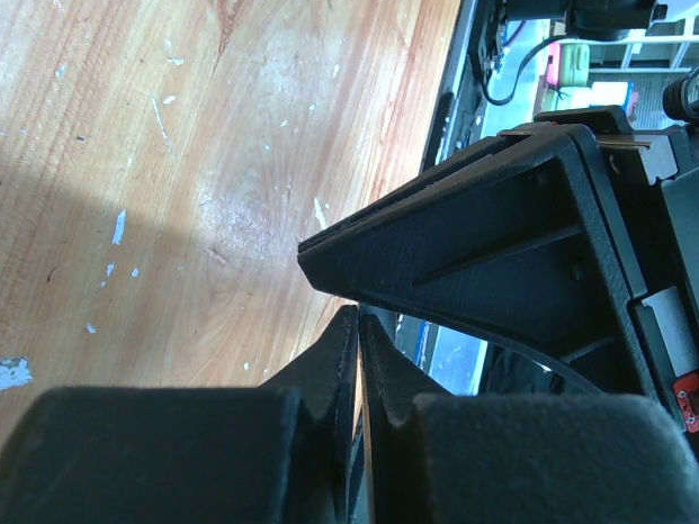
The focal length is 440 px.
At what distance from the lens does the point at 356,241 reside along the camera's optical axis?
12.7 centimetres

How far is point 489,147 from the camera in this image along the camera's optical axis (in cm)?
14.2

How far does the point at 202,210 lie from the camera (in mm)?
140

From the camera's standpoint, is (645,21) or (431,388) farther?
(645,21)

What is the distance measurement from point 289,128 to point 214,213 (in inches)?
2.02

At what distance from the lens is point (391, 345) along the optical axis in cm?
10.8

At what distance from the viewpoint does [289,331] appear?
0.198 m

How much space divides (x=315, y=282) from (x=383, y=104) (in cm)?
15.3

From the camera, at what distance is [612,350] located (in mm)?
124

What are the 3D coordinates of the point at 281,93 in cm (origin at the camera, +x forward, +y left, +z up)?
(16.6, 2.5, 6.3)

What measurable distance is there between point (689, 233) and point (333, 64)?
0.151m

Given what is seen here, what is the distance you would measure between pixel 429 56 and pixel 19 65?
26.8 centimetres

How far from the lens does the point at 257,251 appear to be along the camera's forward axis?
16.8 cm

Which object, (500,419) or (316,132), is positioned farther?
(316,132)

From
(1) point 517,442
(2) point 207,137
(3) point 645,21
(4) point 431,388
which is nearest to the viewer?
(1) point 517,442

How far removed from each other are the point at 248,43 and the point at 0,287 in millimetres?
102

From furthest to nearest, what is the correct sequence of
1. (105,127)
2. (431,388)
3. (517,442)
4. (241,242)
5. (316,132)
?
(316,132), (241,242), (105,127), (431,388), (517,442)

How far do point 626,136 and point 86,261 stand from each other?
0.138 m

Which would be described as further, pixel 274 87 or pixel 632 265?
pixel 274 87

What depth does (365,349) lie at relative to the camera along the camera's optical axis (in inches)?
4.31

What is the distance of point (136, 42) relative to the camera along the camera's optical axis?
11.1 centimetres

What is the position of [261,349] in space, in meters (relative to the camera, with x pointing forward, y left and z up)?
(0.181, 0.036, -0.036)

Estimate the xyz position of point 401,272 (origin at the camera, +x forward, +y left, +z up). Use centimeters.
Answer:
(12.6, -1.5, -0.3)
